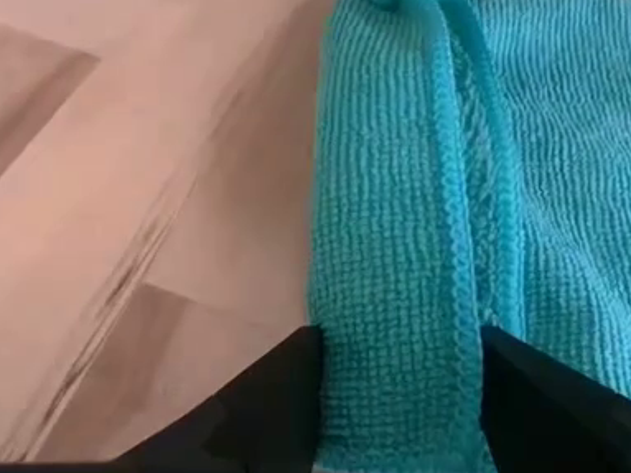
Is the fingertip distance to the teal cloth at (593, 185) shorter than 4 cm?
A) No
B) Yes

A) No

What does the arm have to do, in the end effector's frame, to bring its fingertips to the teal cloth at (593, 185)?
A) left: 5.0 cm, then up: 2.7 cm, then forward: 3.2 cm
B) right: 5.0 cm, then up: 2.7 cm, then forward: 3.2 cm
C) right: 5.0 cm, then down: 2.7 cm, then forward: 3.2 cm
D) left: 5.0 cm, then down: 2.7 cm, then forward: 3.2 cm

B) right: 5.0 cm, then up: 2.7 cm, then forward: 3.2 cm

